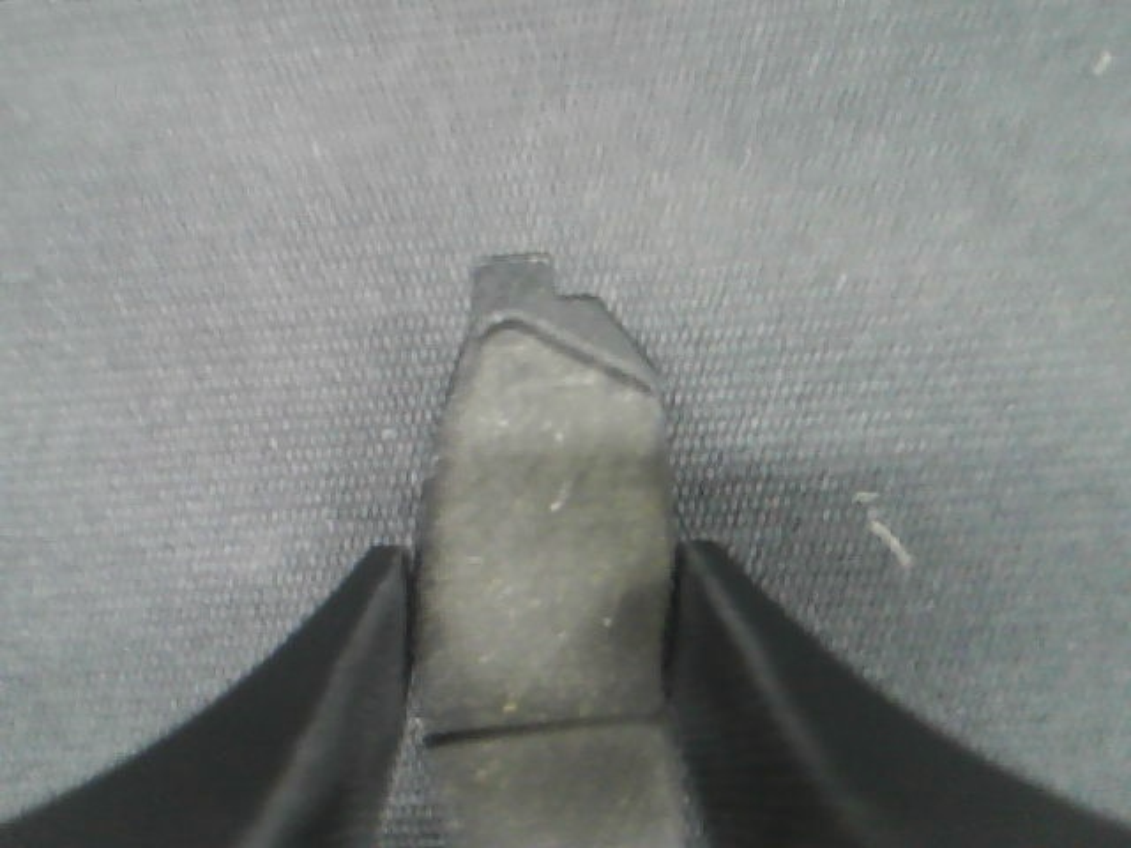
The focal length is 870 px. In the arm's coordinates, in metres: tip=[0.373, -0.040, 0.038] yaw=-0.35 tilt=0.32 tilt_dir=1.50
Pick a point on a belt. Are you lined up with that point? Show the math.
Belt: at (552, 548)
Spot straight below the gripper: (547, 601)
Offset right in the picture ≈ 0.000 m
Offset up in the picture ≈ 0.008 m
Picture right, in the arm's axes = (cos(yaw), sin(yaw)) = (cos(-0.35), sin(-0.35)) = (0.939, -0.343)
Picture up, in the arm's axes = (-sin(yaw), cos(yaw)) = (0.343, 0.939)
Move = offset right × picture right + offset up × picture up = 0.000 × (0.939, -0.343) + 0.008 × (0.343, 0.939) = (0.003, 0.008) m
New position = tip + move = (0.373, -0.040) + (0.003, 0.008) = (0.376, -0.032) m
Distance to move = √(0.003² + 0.008²) = 0.009 m
Lined up (within 0.02 m)? 0.009 < 0.02, so yes
